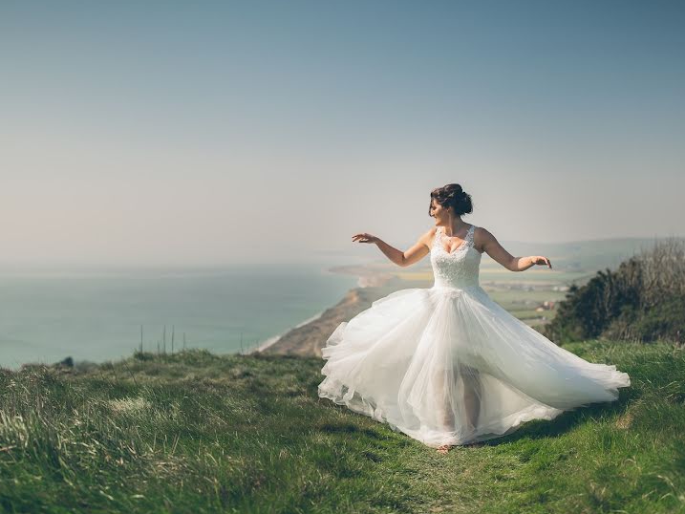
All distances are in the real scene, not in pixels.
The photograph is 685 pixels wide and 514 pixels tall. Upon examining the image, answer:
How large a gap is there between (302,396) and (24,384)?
408 centimetres

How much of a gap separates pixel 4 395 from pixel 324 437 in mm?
4054

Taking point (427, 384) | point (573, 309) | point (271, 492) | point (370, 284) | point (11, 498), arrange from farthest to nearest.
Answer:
point (370, 284) > point (573, 309) > point (427, 384) > point (271, 492) > point (11, 498)

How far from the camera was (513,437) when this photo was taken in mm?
6698

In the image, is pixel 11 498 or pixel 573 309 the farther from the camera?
pixel 573 309

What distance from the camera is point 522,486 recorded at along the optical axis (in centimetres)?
499

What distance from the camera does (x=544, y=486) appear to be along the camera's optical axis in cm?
482

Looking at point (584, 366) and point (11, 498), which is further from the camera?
point (584, 366)

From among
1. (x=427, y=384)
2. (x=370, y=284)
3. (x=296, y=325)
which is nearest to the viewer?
(x=427, y=384)

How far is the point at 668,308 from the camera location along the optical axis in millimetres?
17768

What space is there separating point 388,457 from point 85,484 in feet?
10.8

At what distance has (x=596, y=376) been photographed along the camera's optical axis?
6839mm

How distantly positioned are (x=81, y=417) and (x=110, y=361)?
8.38 metres

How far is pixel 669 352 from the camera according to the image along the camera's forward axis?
869 cm

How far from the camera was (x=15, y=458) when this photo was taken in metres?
4.02

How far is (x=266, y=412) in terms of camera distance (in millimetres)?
7352

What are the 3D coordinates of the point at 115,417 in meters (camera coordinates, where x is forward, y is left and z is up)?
(5.58, 2.37, -1.68)

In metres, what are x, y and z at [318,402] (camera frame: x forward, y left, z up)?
(8.51, 0.38, -2.34)

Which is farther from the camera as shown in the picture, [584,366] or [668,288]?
[668,288]

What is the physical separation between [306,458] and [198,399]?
2905 millimetres

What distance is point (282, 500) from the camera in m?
4.03

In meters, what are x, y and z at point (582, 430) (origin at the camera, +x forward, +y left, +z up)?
(5.89, -2.70, -1.95)

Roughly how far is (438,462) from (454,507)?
1.29 meters
